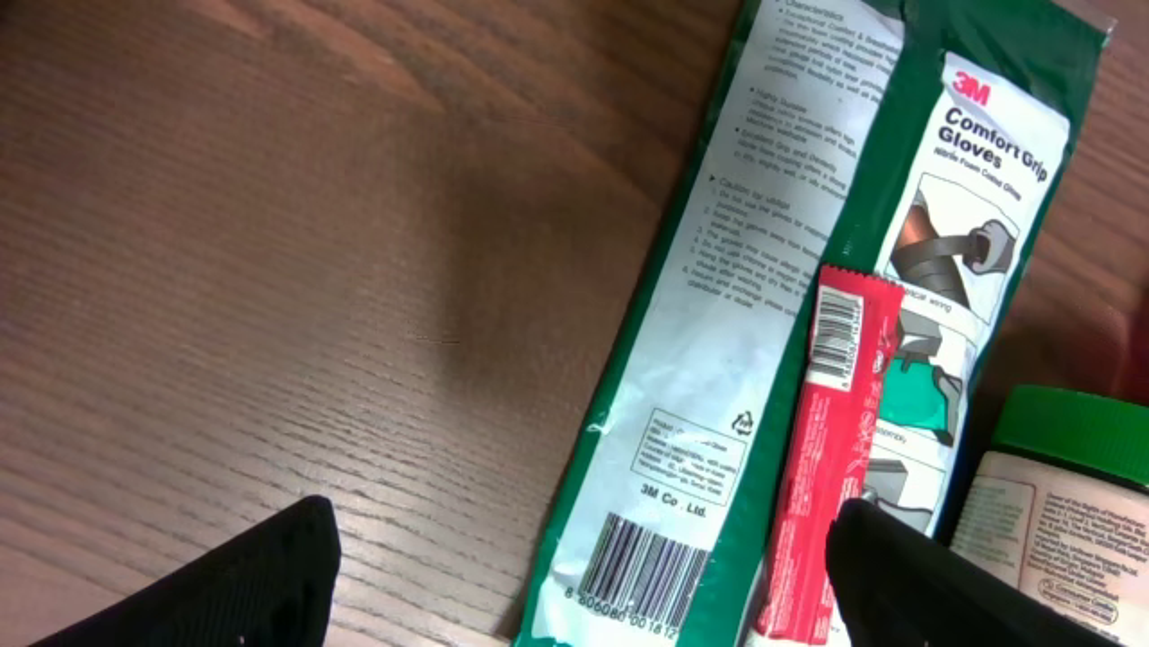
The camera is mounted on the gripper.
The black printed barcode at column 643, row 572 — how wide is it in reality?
Approximately 3.6cm.
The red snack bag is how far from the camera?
Approximately 19.6cm.
